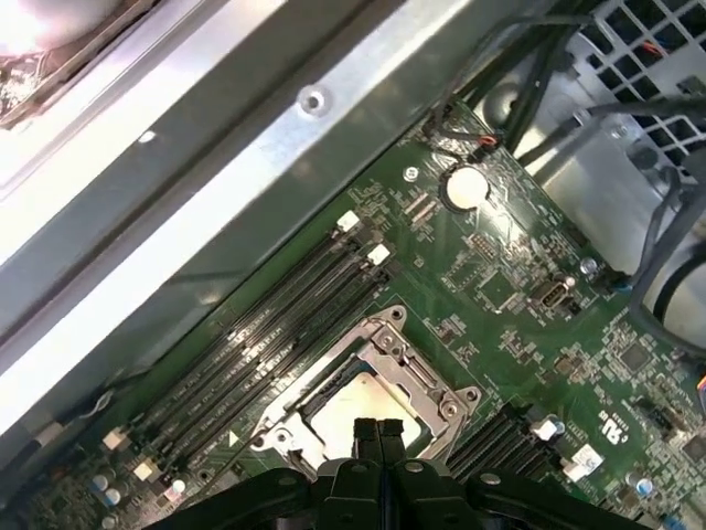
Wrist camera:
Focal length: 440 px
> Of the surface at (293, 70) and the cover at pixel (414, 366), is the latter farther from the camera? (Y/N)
Y
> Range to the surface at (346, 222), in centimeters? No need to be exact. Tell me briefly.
20 cm from the camera.
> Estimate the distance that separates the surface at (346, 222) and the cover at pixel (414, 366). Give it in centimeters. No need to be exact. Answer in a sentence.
The distance is about 8 cm.
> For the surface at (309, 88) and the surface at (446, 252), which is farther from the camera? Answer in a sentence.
The surface at (446, 252) is further.
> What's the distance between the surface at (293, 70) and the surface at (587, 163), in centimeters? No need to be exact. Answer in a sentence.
I get 22 cm.
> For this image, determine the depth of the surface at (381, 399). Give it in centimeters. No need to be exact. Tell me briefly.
Close to 21 cm.
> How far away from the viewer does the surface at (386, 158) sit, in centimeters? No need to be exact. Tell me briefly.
22 cm from the camera.
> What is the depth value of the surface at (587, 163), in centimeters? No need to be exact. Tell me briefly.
Around 23 cm.
